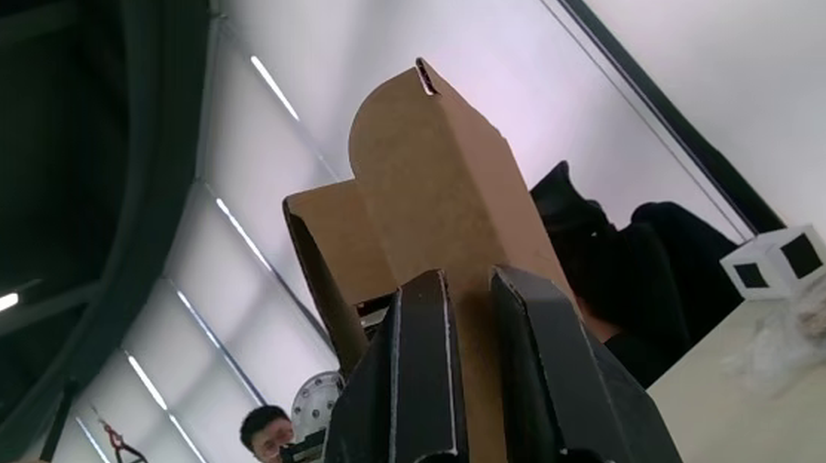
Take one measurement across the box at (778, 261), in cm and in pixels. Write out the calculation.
Physical size ≈ 12.2 cm
Edge pixels: (738, 289), (819, 235)
Apparent size = √((819 − 738)² + (289 − 235)²) = 97 px
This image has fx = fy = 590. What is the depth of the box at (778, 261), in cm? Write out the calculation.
Depth = focal length × physical size ÷ apparent size = 590 × 12.2 ÷ 97 = 74.2 cm
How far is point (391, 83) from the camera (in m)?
0.121
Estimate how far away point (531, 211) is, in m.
0.134
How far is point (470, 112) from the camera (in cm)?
13.0
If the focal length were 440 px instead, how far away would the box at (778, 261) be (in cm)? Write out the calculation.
Depth = focal length × physical size ÷ apparent size = 440 × 12.2 ÷ 97 = 55.3 cm
